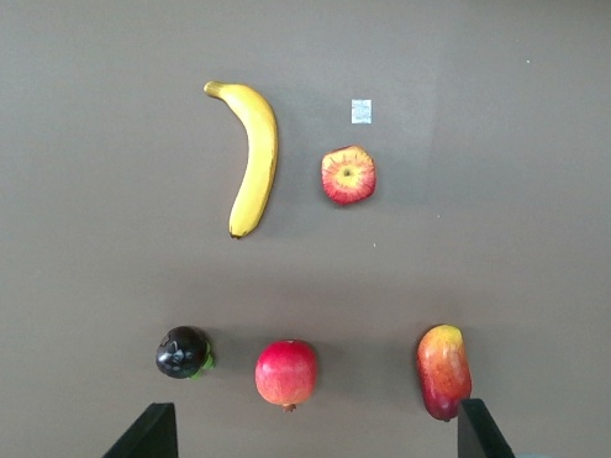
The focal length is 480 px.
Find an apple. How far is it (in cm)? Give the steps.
Pixel: (349, 173)
Endpoints: (321, 183), (375, 168)
Apparent size = sqrt((375 - 321)^2 + (183 - 168)^2) = 56 px
Real size ≈ 6.6 cm
Depth = focal length * real size / apparent size = 480 * 6.6 / 56 = 56.6 cm
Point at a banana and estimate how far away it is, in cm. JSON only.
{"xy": [252, 158], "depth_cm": 56.4}
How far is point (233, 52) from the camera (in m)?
0.585
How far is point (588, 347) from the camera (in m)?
0.632
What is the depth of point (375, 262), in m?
0.616
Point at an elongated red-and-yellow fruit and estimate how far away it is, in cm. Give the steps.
Pixel: (443, 372)
Endpoints: (435, 326), (452, 419)
Apparent size = sqrt((452 - 435)^2 + (419 - 326)^2) = 95 px
Real size ≈ 11.8 cm
Depth = focal length * real size / apparent size = 480 * 11.8 / 95 = 59.6 cm
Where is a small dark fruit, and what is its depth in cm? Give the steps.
Pixel: (182, 351)
Endpoints: (156, 352), (212, 352)
Apparent size = 212 - 156 = 56 px
Real size ≈ 6.7 cm
Depth = focal length * real size / apparent size = 480 * 6.7 / 56 = 57.4 cm
